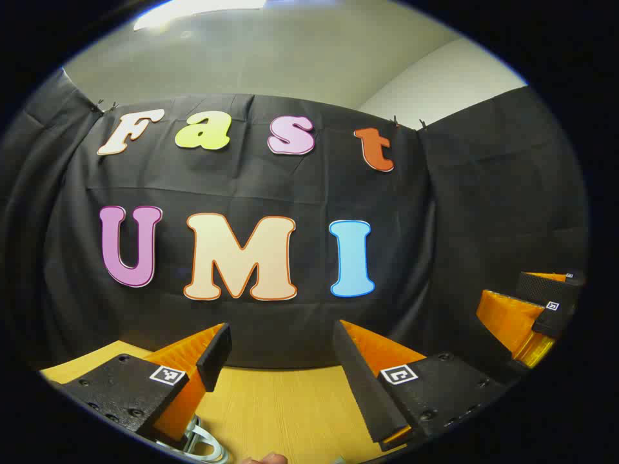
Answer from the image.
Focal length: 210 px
distance camera the black cloth wall at x=258, y=187
Answer in metres.
0.626 meters

Let me know how far beyond the spot at pixel x=148, y=280 the spot at pixel x=387, y=294 sits along the viewing direction. Answer in metres.
0.179 meters

How far do you reckon the black cloth wall at x=258, y=187 is from the spot at pixel x=182, y=132? Answer in metres.
0.416 meters

From where this photo was taken, how far away is the spot at pixel x=309, y=225? Answer in metres.
0.643 meters

